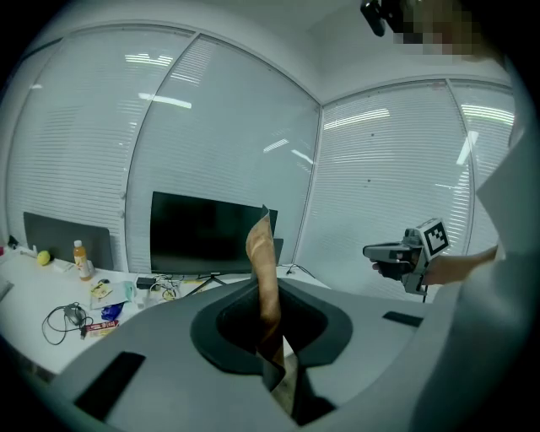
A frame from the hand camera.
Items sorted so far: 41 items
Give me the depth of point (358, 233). 29.4 in.
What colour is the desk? White
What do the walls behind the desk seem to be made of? Glass, with blinds
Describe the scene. A wide-angle view shows an office-like room with glass walls and closed blinds. A white desk holds dark screens, a bottle, cables and other small items. On the right, a person holds a handheld device with a black and white marker on it.
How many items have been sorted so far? So far, 41 items have been sorted.
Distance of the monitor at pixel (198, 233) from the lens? 20.0 in.
